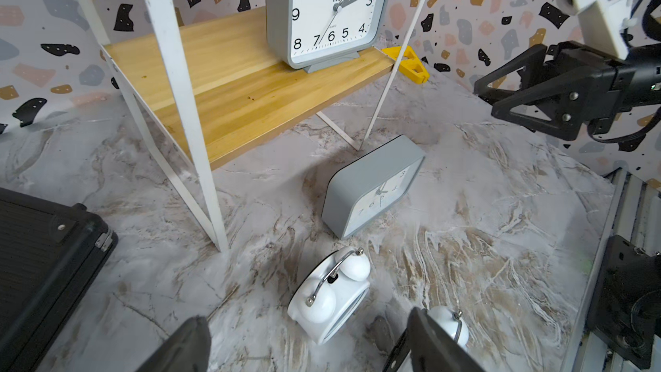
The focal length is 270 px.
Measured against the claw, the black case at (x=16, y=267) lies left.
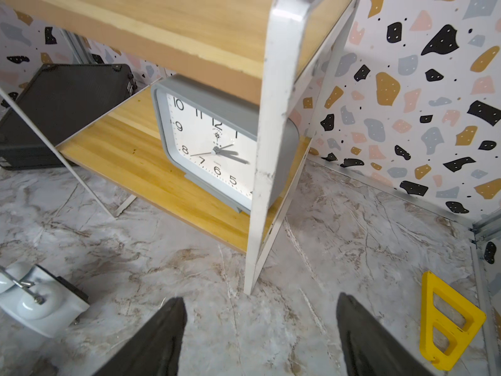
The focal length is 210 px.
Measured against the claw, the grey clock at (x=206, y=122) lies left.
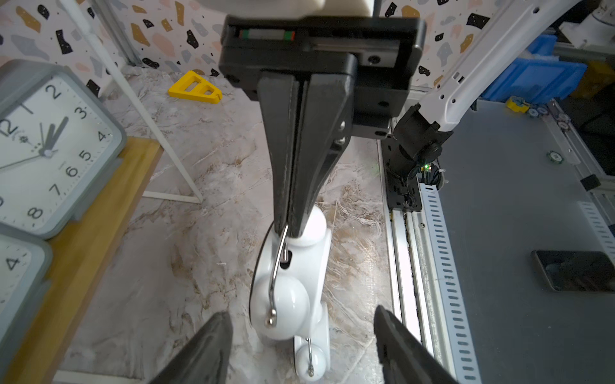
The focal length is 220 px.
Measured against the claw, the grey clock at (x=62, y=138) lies left.
